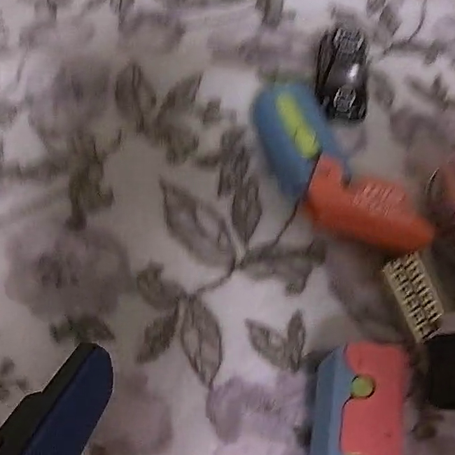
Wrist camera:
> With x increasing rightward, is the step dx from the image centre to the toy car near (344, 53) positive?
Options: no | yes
yes
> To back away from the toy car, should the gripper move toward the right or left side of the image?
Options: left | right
left
